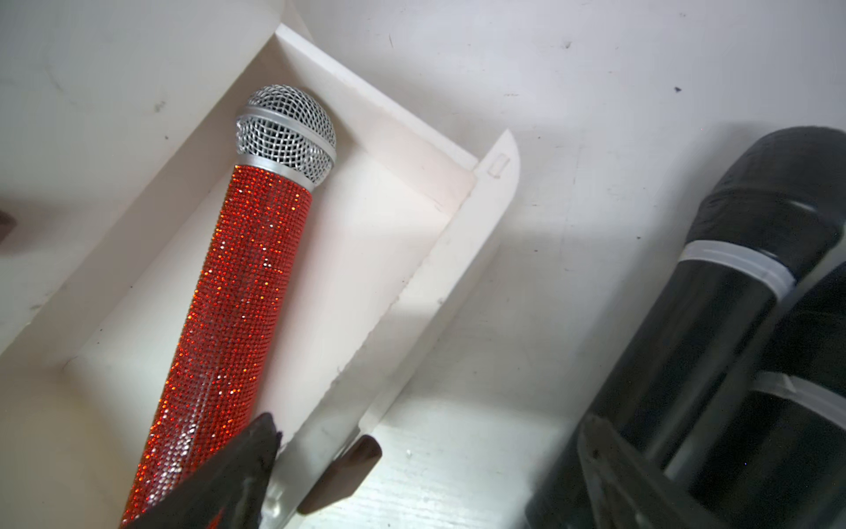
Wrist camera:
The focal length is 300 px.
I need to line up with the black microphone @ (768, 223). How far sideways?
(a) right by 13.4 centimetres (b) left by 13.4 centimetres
(a) right by 13.4 centimetres
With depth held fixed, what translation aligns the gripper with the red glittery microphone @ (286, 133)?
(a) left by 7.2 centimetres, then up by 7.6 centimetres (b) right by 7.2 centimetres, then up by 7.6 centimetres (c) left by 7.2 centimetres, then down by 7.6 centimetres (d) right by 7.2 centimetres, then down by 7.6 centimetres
(a) left by 7.2 centimetres, then up by 7.6 centimetres
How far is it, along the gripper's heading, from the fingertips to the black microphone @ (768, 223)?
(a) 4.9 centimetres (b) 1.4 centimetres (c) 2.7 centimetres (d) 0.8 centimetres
(a) 4.9 centimetres
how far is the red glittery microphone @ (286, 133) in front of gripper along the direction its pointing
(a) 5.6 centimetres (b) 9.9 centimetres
(b) 9.9 centimetres
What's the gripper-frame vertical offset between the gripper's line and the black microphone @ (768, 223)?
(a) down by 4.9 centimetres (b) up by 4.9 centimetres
(b) up by 4.9 centimetres
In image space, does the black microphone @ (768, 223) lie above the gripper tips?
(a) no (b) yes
(b) yes
